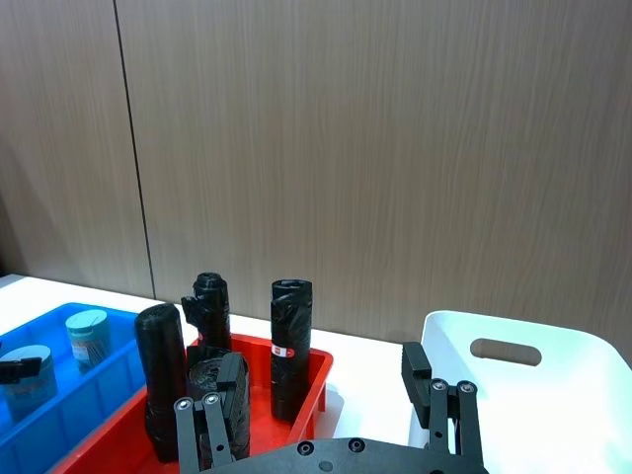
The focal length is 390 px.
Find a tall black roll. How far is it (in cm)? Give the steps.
Pixel: (290, 305)
Edges: (291, 279), (291, 421)
Span in pixels = 421 − 279 = 142 px
Physical span ≈ 16.4 cm
Distance = focal length × physical span ÷ span in pixels = 390 × 16.4 ÷ 142 = 45.0 cm
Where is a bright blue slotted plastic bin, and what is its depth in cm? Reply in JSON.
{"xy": [34, 443], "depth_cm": 36.5}
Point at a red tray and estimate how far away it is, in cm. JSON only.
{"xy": [117, 448], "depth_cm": 36.2}
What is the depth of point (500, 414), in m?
0.462
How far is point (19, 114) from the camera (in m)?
0.705
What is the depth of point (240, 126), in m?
0.589
